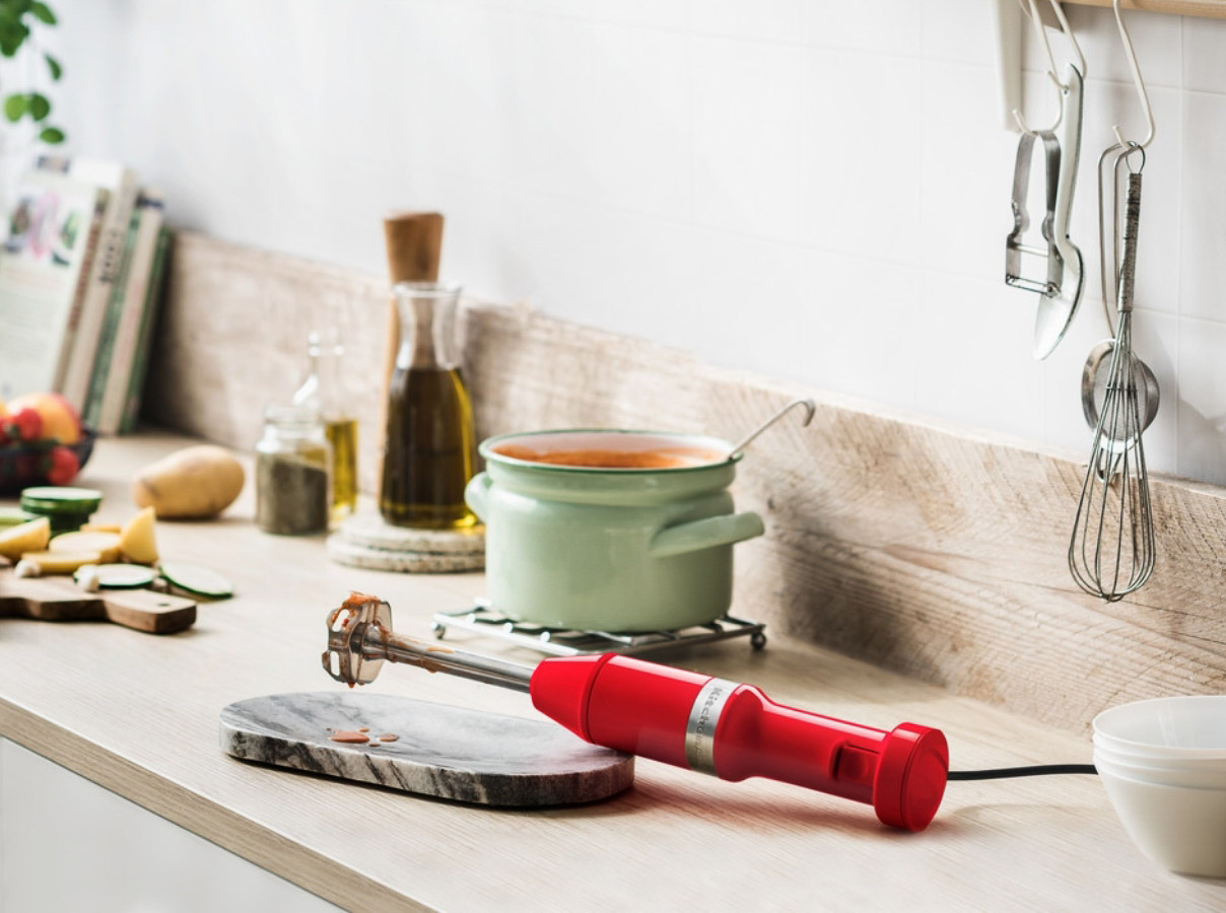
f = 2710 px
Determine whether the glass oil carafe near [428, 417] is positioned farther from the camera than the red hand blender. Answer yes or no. Yes.
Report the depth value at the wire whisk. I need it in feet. 5.9
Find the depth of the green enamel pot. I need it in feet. 6.4
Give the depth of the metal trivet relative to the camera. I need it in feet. 6.6
